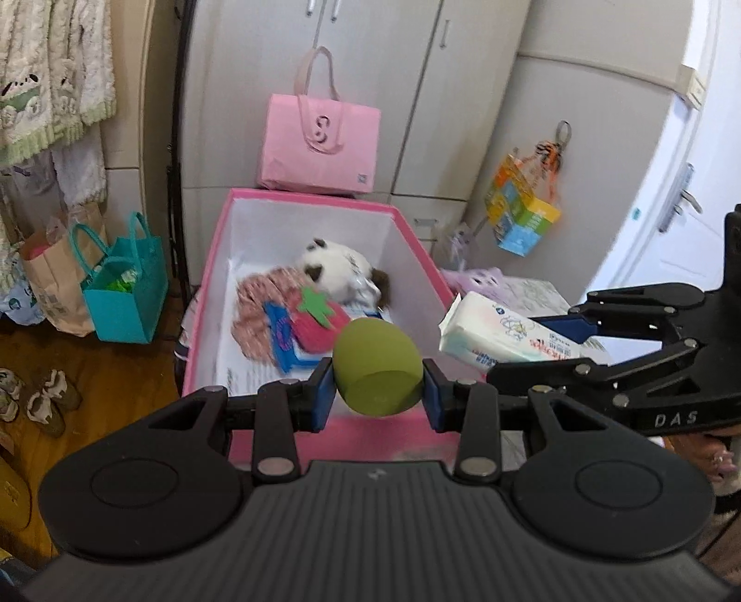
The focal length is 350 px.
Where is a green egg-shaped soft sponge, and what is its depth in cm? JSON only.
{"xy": [376, 362], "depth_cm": 13.0}
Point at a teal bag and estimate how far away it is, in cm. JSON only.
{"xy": [122, 316], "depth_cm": 73.5}
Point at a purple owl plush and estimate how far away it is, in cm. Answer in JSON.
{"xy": [487, 283], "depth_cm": 48.0}
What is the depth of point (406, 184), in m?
1.187
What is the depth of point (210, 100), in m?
0.786
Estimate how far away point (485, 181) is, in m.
1.233
